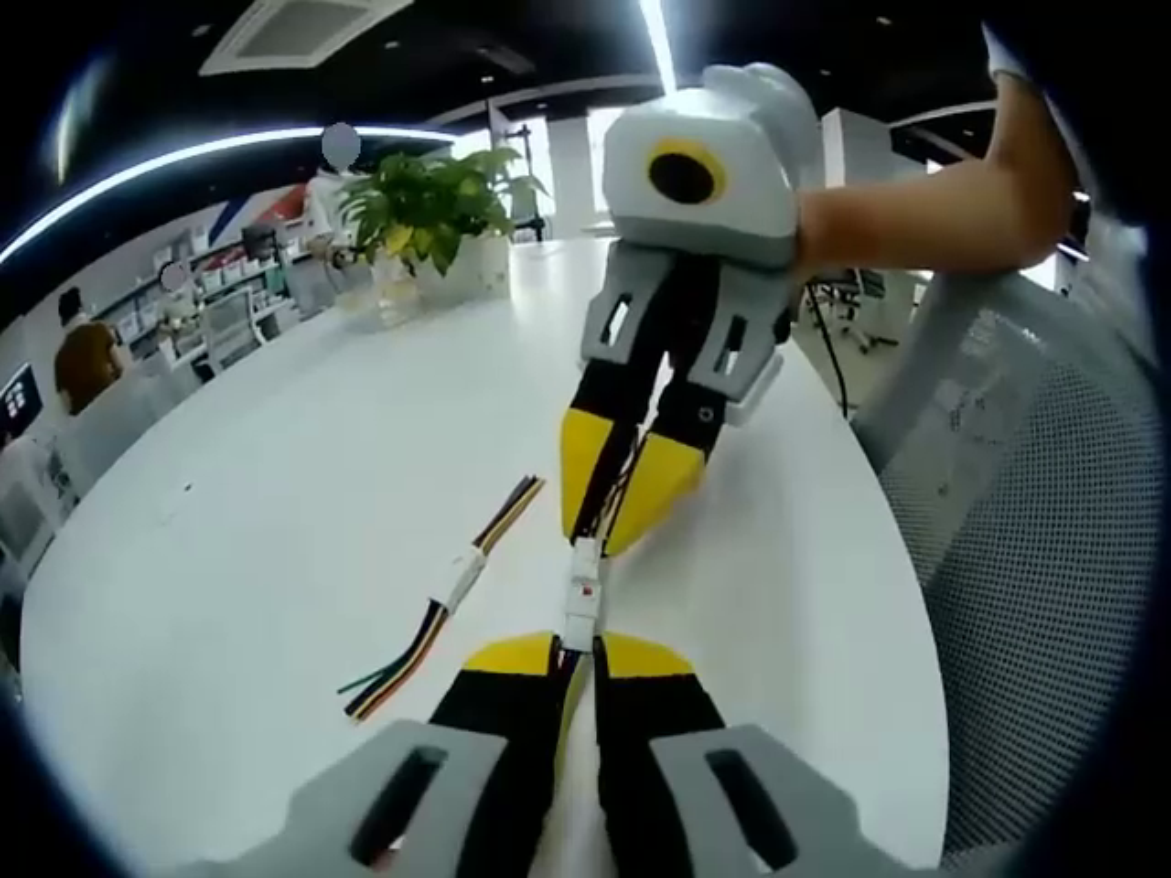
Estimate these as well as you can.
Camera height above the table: 145 mm
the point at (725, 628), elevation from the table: 0 mm
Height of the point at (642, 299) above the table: 105 mm
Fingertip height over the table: 30 mm
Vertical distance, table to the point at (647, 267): 117 mm
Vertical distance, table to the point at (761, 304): 108 mm
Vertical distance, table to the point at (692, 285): 108 mm
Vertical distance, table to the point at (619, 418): 69 mm
